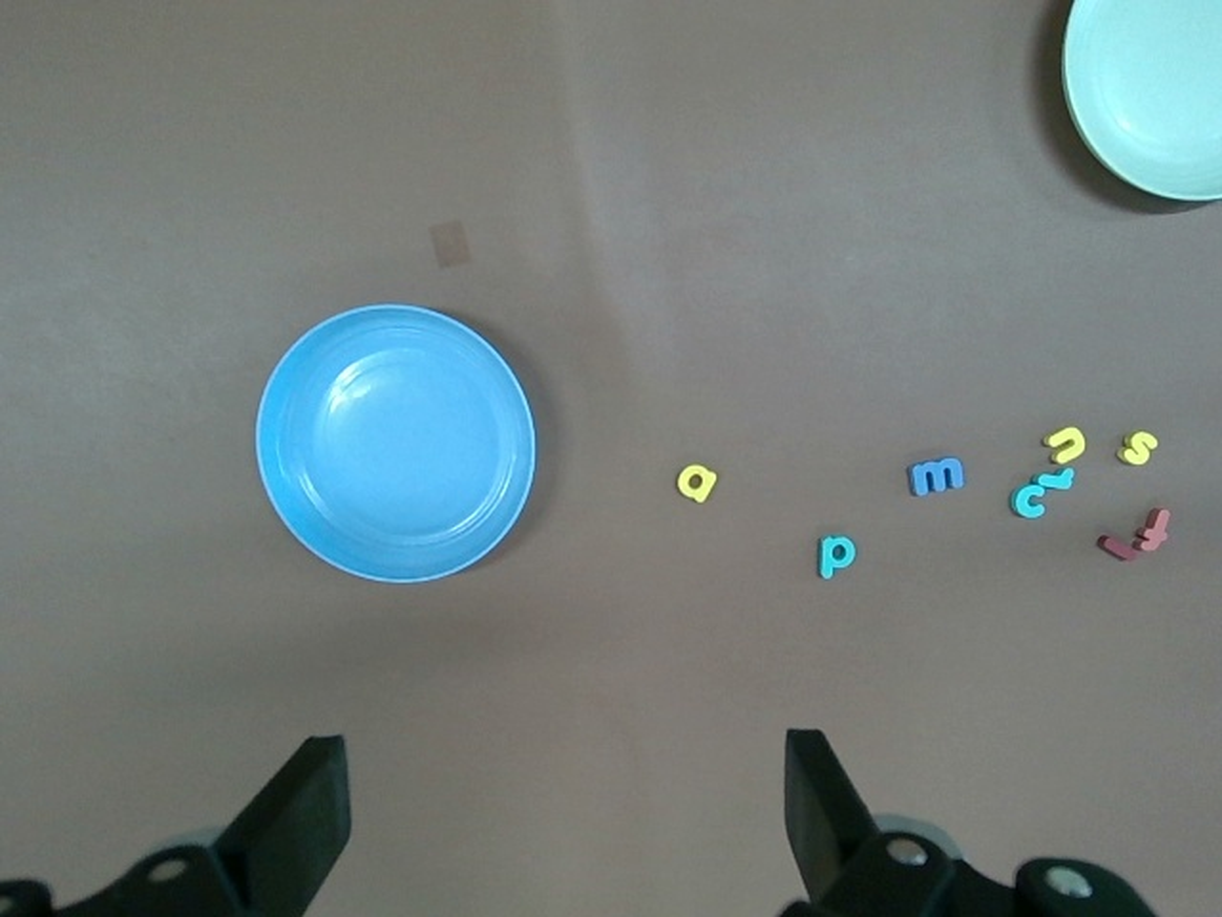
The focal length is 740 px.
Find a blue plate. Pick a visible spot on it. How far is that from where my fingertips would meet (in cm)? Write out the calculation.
Where the fingertips would meet: at (570, 746), depth ≈ 16.4 cm
Blue plate: at (392, 428), depth ≈ 53.9 cm
Ahead = object depth - fingertip depth = 53.9 - 16.4 = 37.5 cm
Right of the fingertips ≈ -15.3 cm
Down from the fingertips ≈ -9.0 cm
Total distance = √(ahead² + right² + down²) = √(37.5² + (-15.3)² + (-9.0)²) = 41.5 cm
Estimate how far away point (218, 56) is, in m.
0.506
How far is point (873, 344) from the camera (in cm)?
53.8
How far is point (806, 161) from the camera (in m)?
0.519
